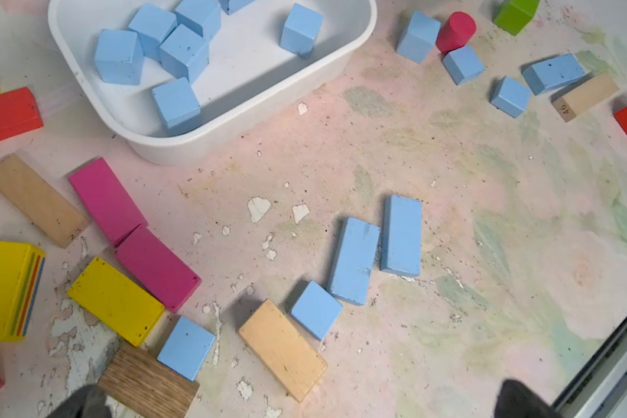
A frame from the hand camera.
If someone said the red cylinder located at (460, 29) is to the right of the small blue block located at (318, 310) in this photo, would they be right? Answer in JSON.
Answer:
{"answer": "yes"}
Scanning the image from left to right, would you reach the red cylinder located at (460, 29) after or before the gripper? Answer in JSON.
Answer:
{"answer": "after"}
